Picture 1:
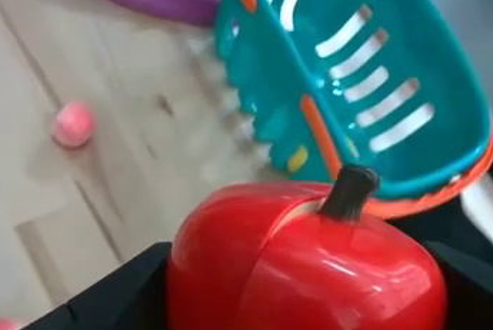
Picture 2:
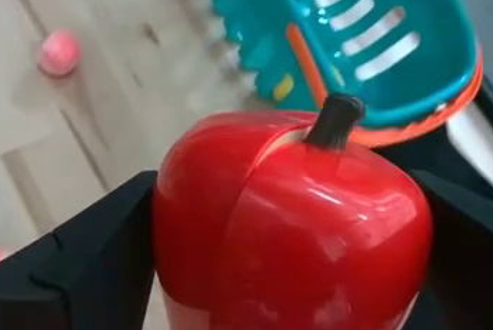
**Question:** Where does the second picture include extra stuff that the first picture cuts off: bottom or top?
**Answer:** Bottom.

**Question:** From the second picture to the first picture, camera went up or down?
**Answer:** Up.

